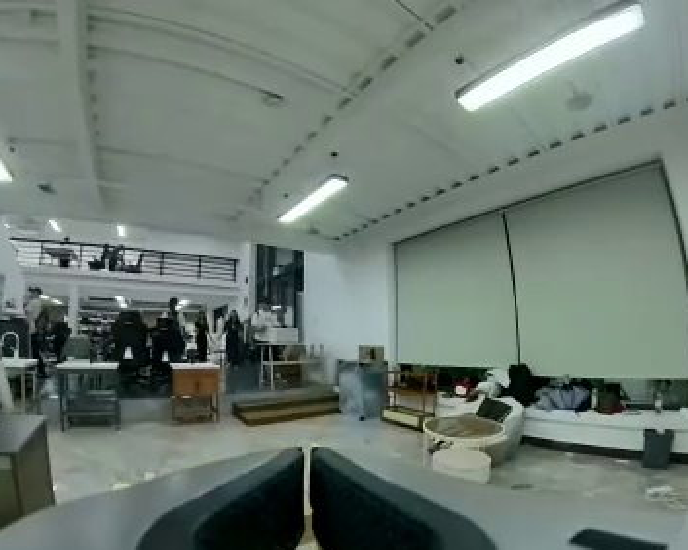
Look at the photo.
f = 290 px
How far back from the lens is the spot at pixel (201, 402)?
A) 11.56 m B) 3.38 m C) 6.25 m D) 1.83 m
-> B) 3.38 m
In the actual world, the spot at pixel (112, 153) is how far from the spot at pixel (244, 451)?
A) 1.92 m B) 9.35 m C) 5.51 m D) 3.25 m
-> D) 3.25 m
Where along the depth axis is the spot at pixel (112, 153), counting from the camera?
A) 0.25 m B) 0.52 m C) 2.28 m D) 1.09 m
-> C) 2.28 m
Depth ordering question: the spot at pixel (342, 373) in front of the spot at pixel (180, 433) relative to the camera?
A) No B) Yes
-> A) No
Could you estimate how far the spot at pixel (78, 424) is from the camera?
A) 2.42 m B) 5.11 m C) 10.80 m
-> A) 2.42 m
